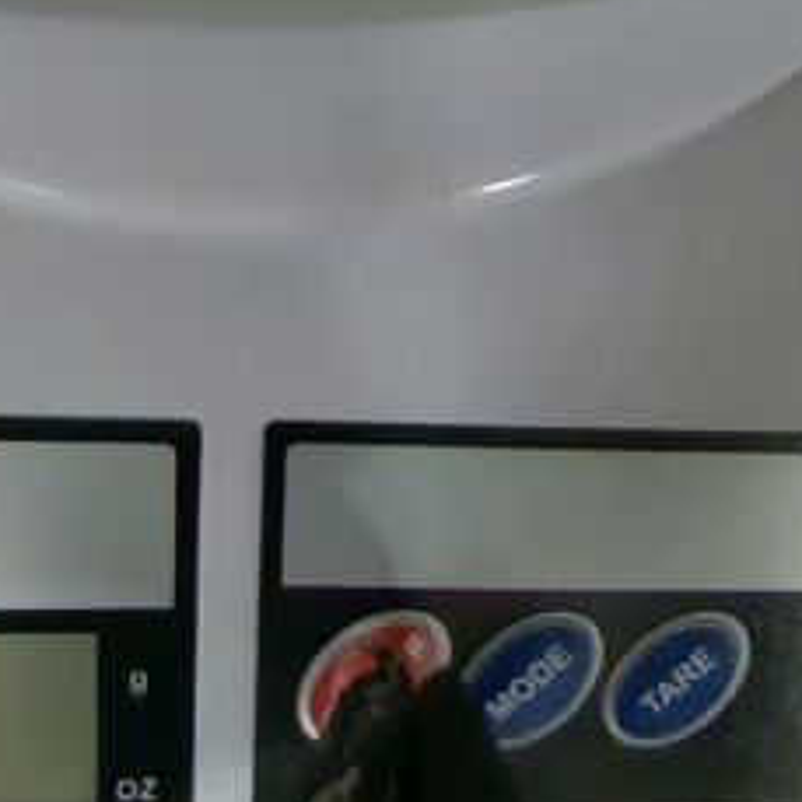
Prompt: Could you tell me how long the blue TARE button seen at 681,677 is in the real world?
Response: around 0.6 in

